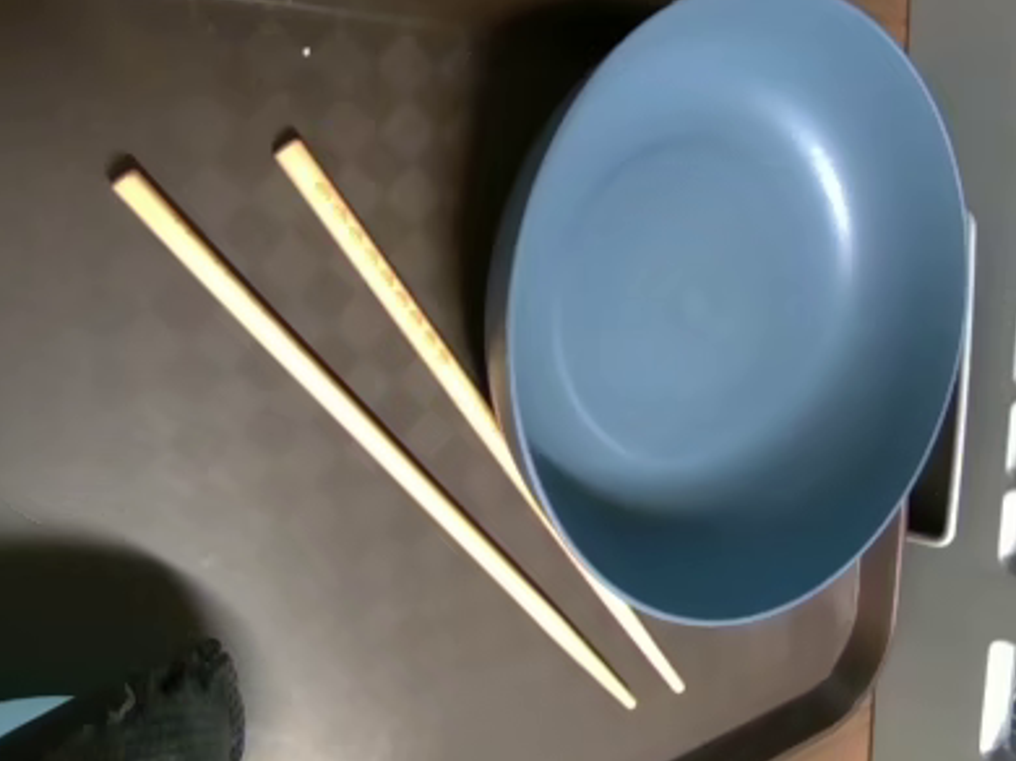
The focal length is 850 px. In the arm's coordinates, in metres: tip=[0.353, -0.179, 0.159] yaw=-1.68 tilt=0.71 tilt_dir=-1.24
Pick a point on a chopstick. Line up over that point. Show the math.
Chopstick: pixel (170, 228)
Where the gripper would land: (247, 420)
Error right in the image ≈ -0.015 m
Error up in the image ≈ 0.050 m
Image right, in the arm's axes = (cos(yaw), sin(yaw)) = (cos(-1.68), sin(-1.68)) = (-0.109, -0.994)
Image up, in the arm's axes = (-sin(yaw), cos(yaw)) = (0.994, -0.109)
Move = error right × image right + error up × image up = -0.015 × (-0.109, -0.994) + 0.050 × (0.994, -0.109) = (0.051, 0.009) m
New position = tip + move = (0.353, -0.179) + (0.051, 0.009) = (0.404, -0.170) m
Distance to move = √(0.051² + 0.009²) = 0.052 m
Lined up before the move (within 0.02 m)? 0.052 ≥ 0.02, so no
